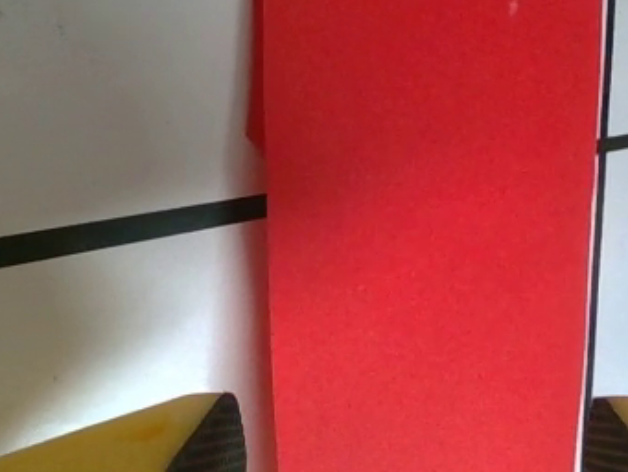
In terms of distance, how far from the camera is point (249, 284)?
12.2 cm

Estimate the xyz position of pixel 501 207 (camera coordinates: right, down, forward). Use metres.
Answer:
(0.041, -0.006, 0.158)

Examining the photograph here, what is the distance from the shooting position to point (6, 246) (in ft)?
0.320

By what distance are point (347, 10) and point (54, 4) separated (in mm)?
48

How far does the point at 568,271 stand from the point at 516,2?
0.231ft

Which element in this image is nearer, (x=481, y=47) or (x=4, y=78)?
(x=4, y=78)

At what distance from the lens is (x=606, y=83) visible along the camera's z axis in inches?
6.95

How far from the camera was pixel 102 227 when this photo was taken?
0.105 metres

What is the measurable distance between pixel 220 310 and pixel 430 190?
49 millimetres

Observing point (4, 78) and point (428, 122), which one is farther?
point (428, 122)

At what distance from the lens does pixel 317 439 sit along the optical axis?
137 mm

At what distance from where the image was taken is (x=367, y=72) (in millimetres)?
127

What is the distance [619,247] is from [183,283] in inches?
5.22

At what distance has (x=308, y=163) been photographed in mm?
123

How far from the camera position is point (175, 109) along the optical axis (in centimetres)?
10.7

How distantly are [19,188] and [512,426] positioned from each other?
0.128 metres

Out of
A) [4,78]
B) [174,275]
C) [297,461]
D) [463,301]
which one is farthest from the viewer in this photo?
[463,301]

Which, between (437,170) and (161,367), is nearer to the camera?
(161,367)

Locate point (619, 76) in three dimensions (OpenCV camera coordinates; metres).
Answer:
(0.080, -0.041, 0.180)

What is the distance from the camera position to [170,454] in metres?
0.078

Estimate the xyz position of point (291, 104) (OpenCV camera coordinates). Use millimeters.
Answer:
(-3, -21, 118)

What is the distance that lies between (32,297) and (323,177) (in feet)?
0.159

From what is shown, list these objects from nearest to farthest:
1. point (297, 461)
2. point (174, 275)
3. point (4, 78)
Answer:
1. point (4, 78)
2. point (174, 275)
3. point (297, 461)
